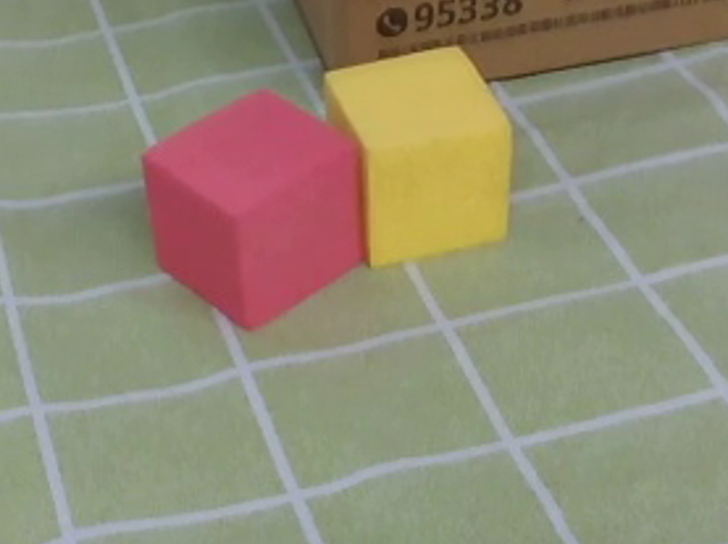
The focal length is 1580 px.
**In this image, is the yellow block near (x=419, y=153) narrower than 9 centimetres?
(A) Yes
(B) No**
A

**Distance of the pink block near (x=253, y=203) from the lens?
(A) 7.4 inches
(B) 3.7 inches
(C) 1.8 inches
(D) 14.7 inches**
D

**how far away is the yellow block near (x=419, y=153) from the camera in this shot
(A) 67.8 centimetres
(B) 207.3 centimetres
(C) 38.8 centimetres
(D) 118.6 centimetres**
C

